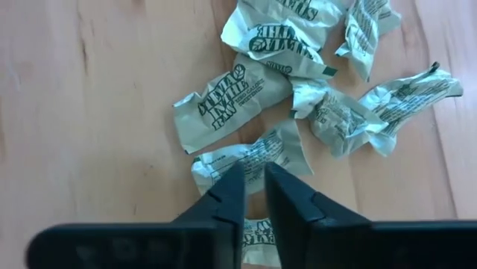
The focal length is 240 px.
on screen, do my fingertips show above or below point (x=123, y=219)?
Above
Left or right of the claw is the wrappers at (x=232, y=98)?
Left
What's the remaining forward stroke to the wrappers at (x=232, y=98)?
Roughly 0.018 meters
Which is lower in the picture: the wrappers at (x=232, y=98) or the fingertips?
The fingertips
